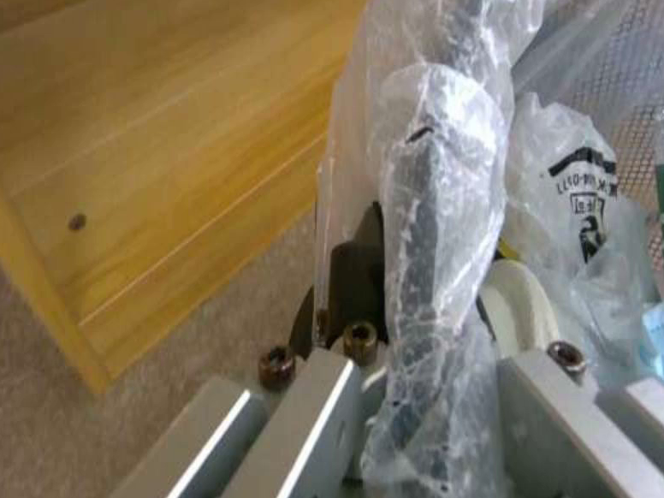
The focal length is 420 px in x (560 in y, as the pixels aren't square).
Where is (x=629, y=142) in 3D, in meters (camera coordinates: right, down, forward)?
(0.136, -0.036, 0.183)

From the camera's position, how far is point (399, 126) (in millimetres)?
108

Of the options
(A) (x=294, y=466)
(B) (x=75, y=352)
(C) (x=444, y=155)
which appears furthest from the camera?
(B) (x=75, y=352)

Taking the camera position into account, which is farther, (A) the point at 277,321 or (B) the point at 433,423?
(A) the point at 277,321

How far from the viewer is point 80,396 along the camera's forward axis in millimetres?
397

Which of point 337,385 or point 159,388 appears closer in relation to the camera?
point 337,385

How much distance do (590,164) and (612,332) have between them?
0.058 m

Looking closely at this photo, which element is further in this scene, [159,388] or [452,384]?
[159,388]

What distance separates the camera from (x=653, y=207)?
174mm

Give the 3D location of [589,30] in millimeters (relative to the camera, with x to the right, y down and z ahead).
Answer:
(109, -69, 169)

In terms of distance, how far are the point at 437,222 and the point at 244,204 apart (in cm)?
33.4

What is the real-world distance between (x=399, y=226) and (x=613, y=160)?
0.140m

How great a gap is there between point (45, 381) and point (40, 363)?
16 mm

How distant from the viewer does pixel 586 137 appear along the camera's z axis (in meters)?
0.183

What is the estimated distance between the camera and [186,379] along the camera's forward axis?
40.9 cm

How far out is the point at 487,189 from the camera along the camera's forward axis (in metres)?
0.107

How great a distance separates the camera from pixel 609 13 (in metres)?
0.163

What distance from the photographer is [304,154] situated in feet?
1.446

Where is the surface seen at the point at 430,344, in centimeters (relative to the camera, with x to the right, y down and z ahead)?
(2.3, 1.6, 9.5)

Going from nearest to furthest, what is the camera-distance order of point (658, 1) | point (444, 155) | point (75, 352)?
point (444, 155)
point (658, 1)
point (75, 352)

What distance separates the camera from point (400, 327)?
9.7 cm

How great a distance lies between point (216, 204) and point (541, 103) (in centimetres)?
29.6
